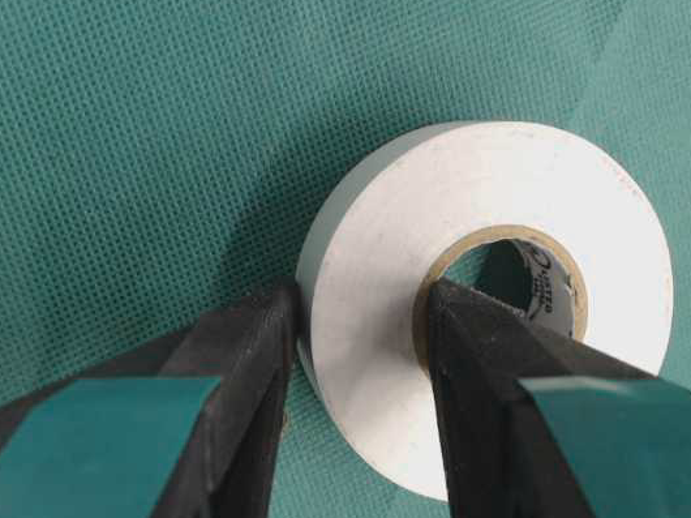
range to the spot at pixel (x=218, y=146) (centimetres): 15.7
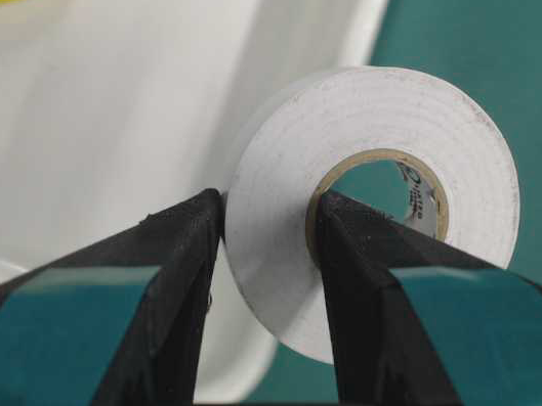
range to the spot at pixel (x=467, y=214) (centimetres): 14.6
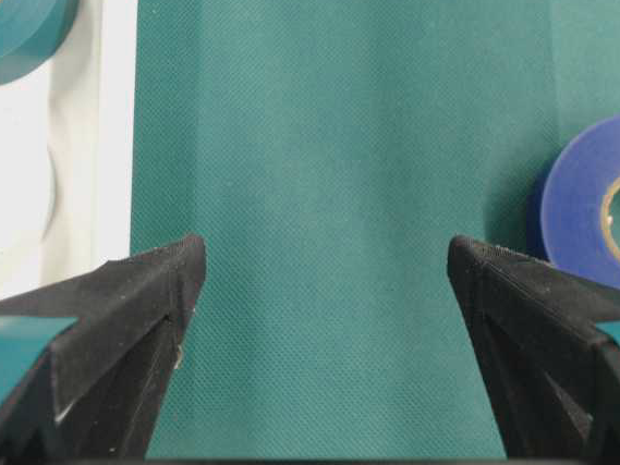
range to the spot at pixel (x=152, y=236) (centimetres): 23.9
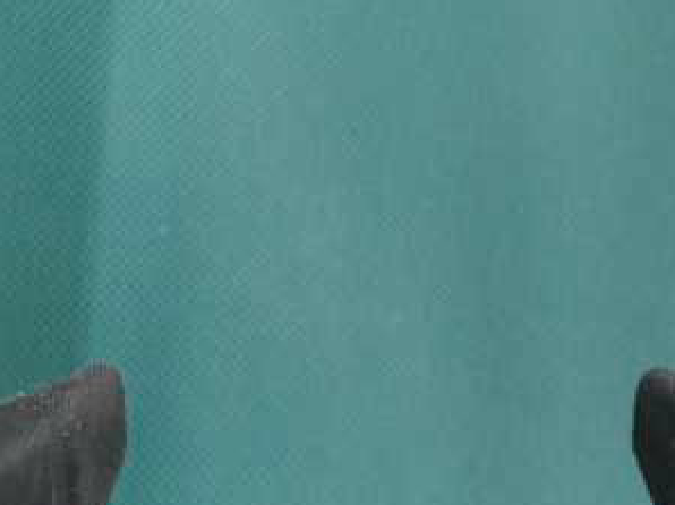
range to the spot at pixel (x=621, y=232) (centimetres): 25.2
